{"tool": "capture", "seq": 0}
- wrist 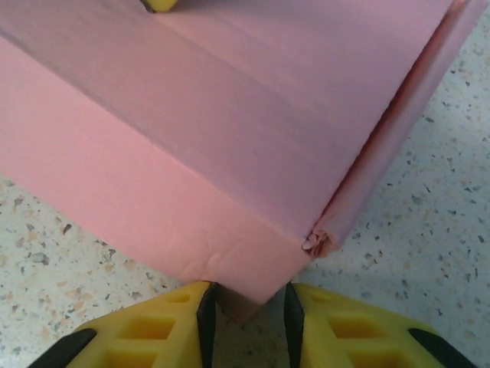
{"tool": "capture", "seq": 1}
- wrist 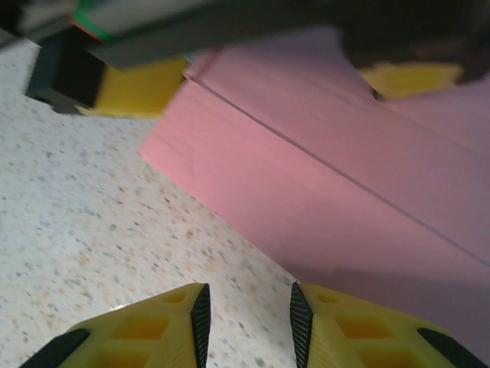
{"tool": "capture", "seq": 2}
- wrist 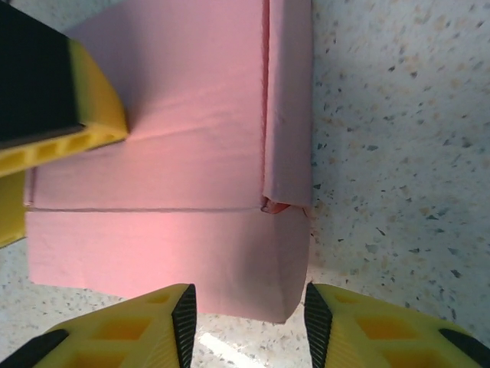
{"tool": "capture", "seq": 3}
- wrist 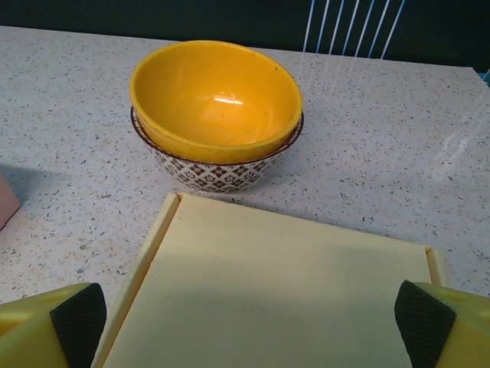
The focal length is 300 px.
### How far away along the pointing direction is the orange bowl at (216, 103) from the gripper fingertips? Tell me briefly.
That'd be 0.175 metres.

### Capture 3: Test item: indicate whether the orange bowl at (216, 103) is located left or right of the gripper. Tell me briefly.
I'd say left.

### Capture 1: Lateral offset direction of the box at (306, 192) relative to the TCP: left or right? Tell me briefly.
Right, as far as I can tell.

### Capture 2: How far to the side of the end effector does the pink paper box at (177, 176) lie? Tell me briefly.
Close to 0.028 metres to the left.

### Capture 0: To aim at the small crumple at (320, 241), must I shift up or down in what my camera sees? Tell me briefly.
Nudge it up.

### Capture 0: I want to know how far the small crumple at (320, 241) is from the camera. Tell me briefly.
The camera is 0.065 metres from the small crumple at (320, 241).

